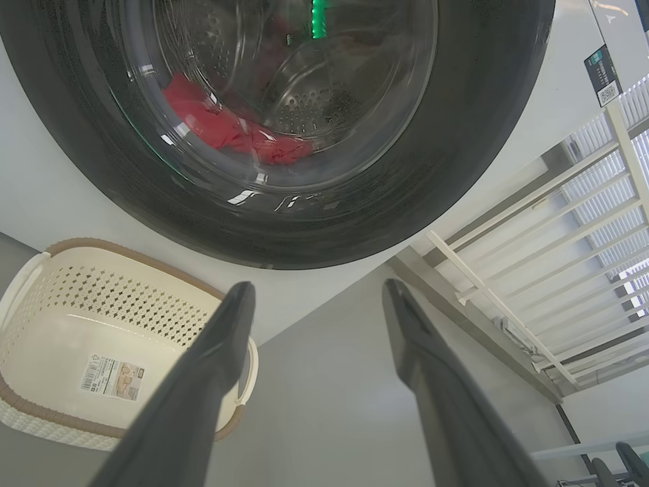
Input: Pixel x=80, y=173 — depth?
A. 767 mm B. 3118 mm C. 381 mm D. 1546 mm
Output: C
Input: From this vantage point, how far off is the white railing located at x=594, y=237?
A. 375 mm B. 731 mm C. 1426 mm D. 192 mm
Output: C
Input: how far apart pixel x=80, y=173 and the white railing located at x=594, y=237
A. 2664 mm B. 1802 mm
Output: B
Input: Say the depth of pixel x=6, y=455.
A. 89 mm B. 662 mm C. 339 mm D. 173 mm
Output: C
Input: Work out how far pixel x=638, y=243 is from the camera's viewpoint.
A. 1438 mm B. 2967 mm C. 338 mm D. 697 mm
Output: A
Input: How far is pixel x=574, y=405 from me, looking through this camera?
A. 1709 mm B. 2511 mm C. 3690 mm
Output: A
Input: For this photo, is pixel x=497, y=386 or pixel x=467, y=36 closer to the camera?
A. pixel x=497, y=386 B. pixel x=467, y=36
Output: B
